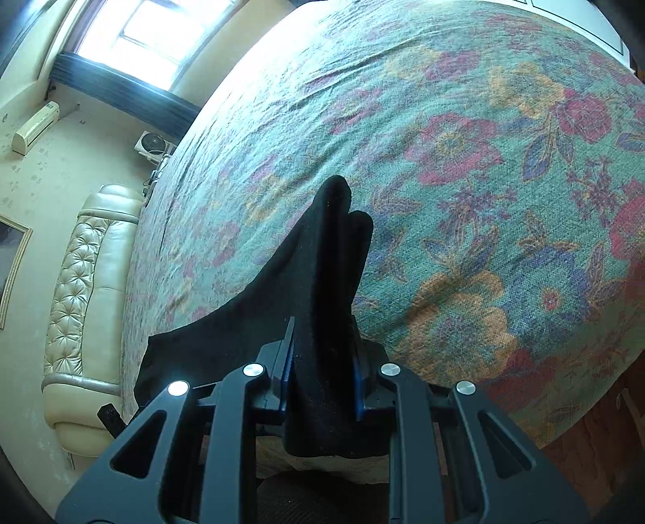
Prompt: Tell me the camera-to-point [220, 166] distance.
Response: approx. 46.6 cm

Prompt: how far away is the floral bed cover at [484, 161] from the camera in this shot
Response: approx. 13.2 cm

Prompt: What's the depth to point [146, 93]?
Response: approx. 185.9 cm

